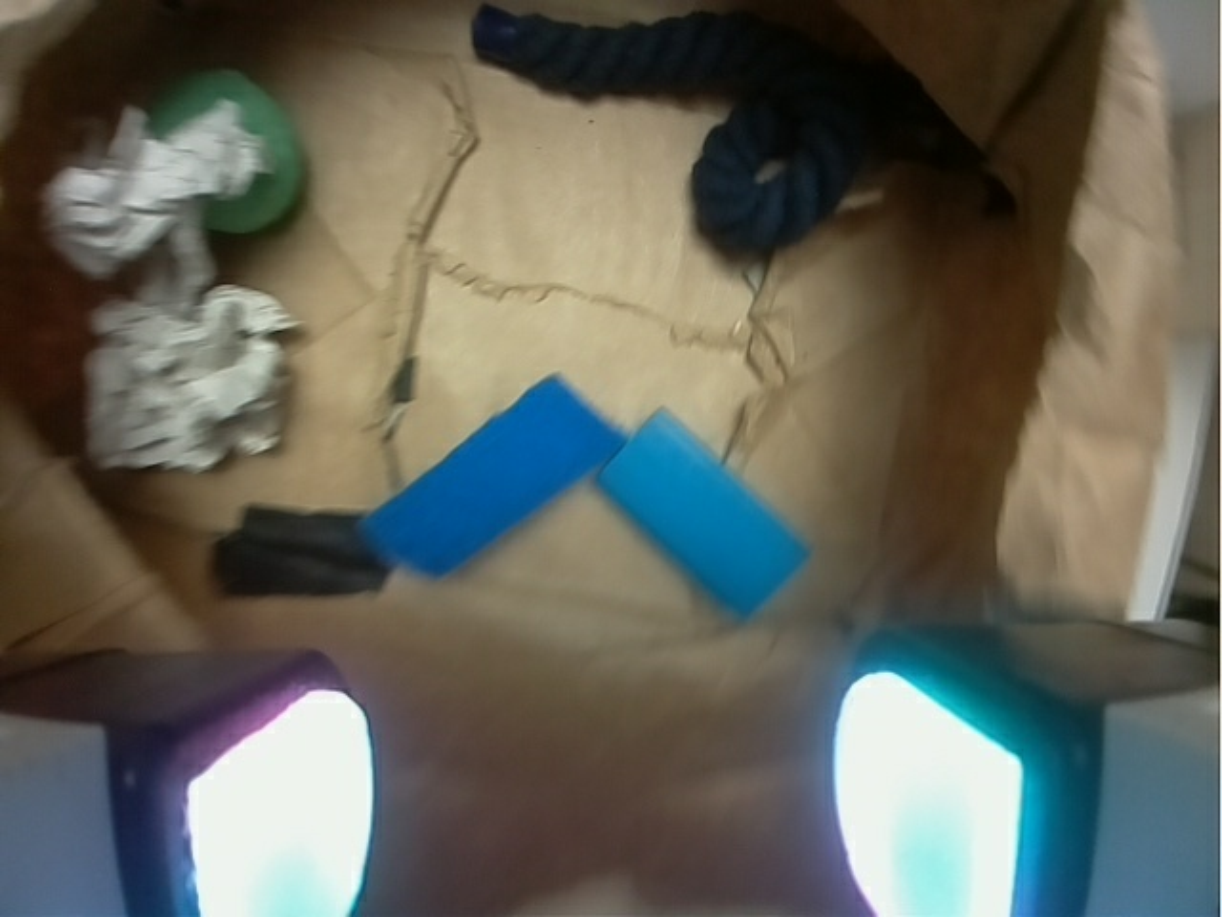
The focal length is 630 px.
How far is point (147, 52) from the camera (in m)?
0.16
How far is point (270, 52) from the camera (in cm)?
17.7
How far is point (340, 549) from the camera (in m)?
0.19
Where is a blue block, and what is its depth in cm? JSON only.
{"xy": [669, 482], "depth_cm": 18.5}
